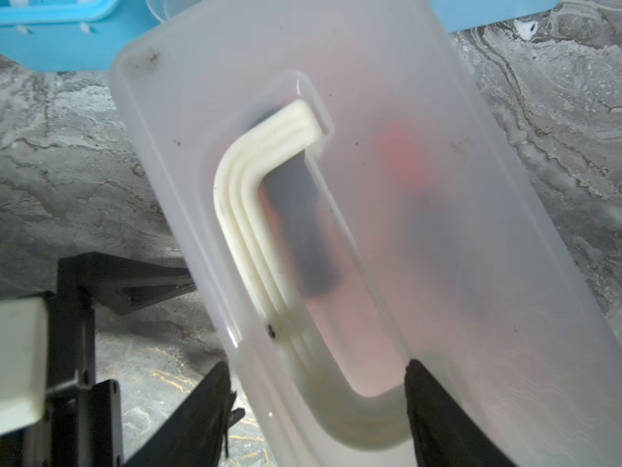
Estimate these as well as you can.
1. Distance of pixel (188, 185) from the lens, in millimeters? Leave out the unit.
107
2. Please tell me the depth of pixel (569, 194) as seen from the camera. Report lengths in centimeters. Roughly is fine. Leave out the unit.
22
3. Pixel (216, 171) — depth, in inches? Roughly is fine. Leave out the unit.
4
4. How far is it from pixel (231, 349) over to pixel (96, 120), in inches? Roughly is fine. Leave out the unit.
11
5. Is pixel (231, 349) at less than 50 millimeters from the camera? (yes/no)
No.
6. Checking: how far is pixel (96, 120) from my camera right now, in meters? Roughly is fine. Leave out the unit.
0.26
